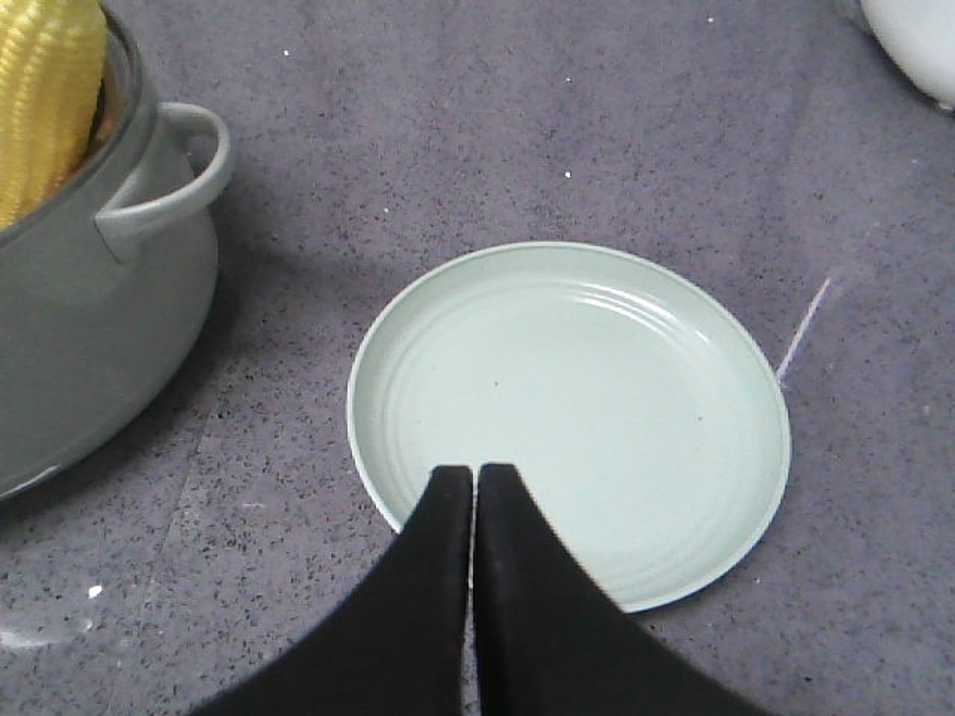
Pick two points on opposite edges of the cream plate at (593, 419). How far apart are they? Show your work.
True size ≈ 19.6 cm
Edges: (365, 340), (783, 486)
Apparent size = √((783 − 365)² + (486 − 340)²) = 443 px
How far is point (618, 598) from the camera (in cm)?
28.7
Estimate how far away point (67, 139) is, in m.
0.266
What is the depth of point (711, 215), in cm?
45.9
